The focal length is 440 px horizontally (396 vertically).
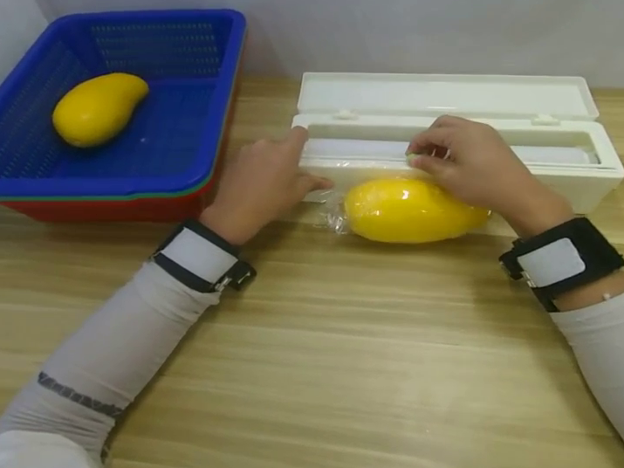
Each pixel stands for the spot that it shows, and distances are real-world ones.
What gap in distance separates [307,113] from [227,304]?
0.253 meters

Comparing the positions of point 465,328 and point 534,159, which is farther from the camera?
point 534,159

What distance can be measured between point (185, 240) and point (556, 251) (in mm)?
299

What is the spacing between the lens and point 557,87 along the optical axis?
50.7cm

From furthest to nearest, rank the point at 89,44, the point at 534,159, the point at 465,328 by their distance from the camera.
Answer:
the point at 89,44, the point at 534,159, the point at 465,328

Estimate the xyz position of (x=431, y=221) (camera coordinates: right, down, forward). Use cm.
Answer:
(12.2, -1.4, 45.5)

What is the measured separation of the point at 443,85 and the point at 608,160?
19.6 cm

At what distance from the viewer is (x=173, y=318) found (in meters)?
0.379

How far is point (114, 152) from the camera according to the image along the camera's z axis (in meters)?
0.557

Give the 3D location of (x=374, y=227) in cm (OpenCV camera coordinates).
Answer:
(6.4, -0.8, 44.9)

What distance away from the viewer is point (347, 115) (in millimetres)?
501

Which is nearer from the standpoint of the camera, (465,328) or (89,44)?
(465,328)

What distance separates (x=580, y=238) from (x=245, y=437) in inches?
12.71

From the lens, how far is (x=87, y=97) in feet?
1.766

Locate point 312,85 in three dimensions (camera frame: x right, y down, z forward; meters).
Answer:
(0.000, -0.199, 0.527)

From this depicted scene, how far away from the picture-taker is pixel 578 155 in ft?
1.543

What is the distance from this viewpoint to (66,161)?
1.781 feet

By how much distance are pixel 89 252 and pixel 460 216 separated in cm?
41.2

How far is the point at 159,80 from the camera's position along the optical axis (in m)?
0.644

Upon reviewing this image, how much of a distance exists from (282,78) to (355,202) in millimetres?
315

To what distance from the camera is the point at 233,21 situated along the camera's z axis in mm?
557

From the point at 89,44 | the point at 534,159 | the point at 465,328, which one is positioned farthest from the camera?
the point at 89,44
